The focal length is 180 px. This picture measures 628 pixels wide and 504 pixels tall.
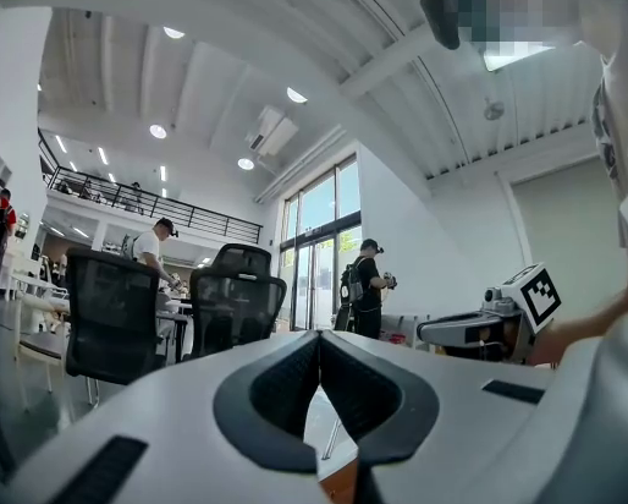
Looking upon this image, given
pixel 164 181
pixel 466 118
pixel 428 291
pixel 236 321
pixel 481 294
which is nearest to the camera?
pixel 236 321

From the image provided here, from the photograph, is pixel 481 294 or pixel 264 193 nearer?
pixel 481 294

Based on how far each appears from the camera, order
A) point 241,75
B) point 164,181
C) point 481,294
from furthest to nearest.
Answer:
1. point 164,181
2. point 241,75
3. point 481,294

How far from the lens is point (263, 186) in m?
7.126

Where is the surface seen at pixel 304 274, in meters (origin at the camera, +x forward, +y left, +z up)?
(5.045, 0.252, -0.623)

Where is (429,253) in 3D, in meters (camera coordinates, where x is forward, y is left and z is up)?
(2.418, -1.669, -0.044)

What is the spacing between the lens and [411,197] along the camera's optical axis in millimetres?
2726

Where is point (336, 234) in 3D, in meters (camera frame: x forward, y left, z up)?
(4.328, -0.535, 0.418)

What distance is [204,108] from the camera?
162.31 inches

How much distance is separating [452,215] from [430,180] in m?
0.687

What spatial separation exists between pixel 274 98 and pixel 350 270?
4.812 metres

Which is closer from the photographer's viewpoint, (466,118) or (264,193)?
(466,118)

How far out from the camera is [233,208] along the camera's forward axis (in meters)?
6.545

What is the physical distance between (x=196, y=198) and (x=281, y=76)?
607.0cm

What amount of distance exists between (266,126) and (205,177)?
3.165 m

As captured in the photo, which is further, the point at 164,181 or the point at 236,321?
the point at 164,181

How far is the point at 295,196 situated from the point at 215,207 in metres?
2.916

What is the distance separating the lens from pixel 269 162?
5.809m

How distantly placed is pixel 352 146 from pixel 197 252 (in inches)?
251.93

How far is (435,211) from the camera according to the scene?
94.69 inches

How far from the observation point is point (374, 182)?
334.9 cm

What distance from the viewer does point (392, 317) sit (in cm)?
219.6

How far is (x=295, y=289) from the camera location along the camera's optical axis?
206.78 inches
